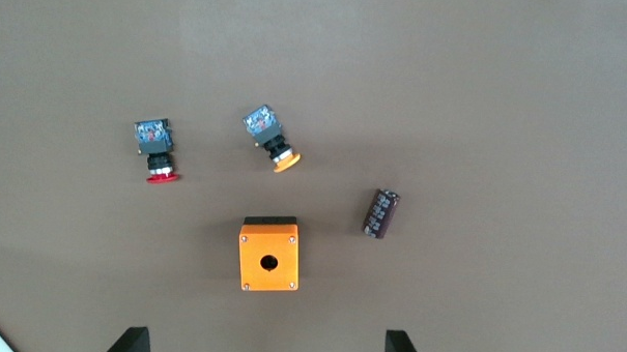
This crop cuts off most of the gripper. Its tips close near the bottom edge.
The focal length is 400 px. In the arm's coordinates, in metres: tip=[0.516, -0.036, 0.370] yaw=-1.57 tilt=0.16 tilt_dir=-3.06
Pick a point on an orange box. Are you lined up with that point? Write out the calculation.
Orange box: at (268, 241)
Where the gripper would land: (282, 167)
Error right in the image ≈ -0.019 m
Error up in the image ≈ -0.088 m
Image right, in the arm's axes = (cos(yaw), sin(yaw)) = (cos(-1.57), sin(-1.57)) = (0.001, -1.000)
Image up, in the arm's axes = (-sin(yaw), cos(yaw)) = (1.000, 0.001)
Move = error right · image right + error up · image up = -0.019 · (0.001, -1.000) + (-0.088) · (1.000, 0.001) = (-0.088, 0.019) m
Target = tip + move = (0.516, -0.036) + (-0.088, 0.019) = (0.428, -0.017) m
Length of the move = √((-0.088)² + 0.019²) = 0.090 m
Lined up (within 0.02 m)? 0.090 ≥ 0.02, so no
